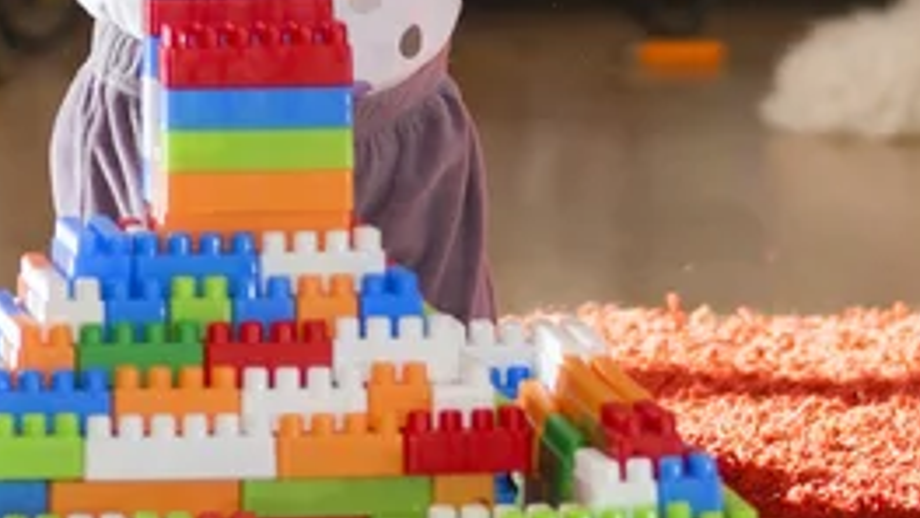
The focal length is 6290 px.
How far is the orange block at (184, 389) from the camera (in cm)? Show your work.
Endpoints: (113, 392), (239, 392)
Actual size ≈ 4.8 cm
Size in the image = 239 − 113 = 126 px
Depth = focal length × actual size ÷ size in the image = 6290 × 4.8 ÷ 126 = 239.6 cm
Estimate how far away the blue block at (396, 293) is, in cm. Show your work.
Endpoints: (358, 297), (423, 297)
Actual size ≈ 2.5 cm
Size in the image = 423 − 358 = 65 px
Depth = focal length × actual size ÷ size in the image = 6290 × 2.5 ÷ 65 = 241.9 cm
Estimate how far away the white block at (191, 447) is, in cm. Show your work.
Endpoints: (85, 447), (274, 447)
Actual size ≈ 7.1 cm
Size in the image = 274 − 85 = 189 px
Depth = focal length × actual size ÷ size in the image = 6290 × 7.1 ÷ 189 = 236.3 cm
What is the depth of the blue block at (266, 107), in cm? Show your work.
Endpoints: (157, 109), (352, 109)
Actual size ≈ 7.5 cm
Size in the image = 352 − 157 = 195 px
Depth = focal length × actual size ÷ size in the image = 6290 × 7.5 ÷ 195 = 241.9 cm
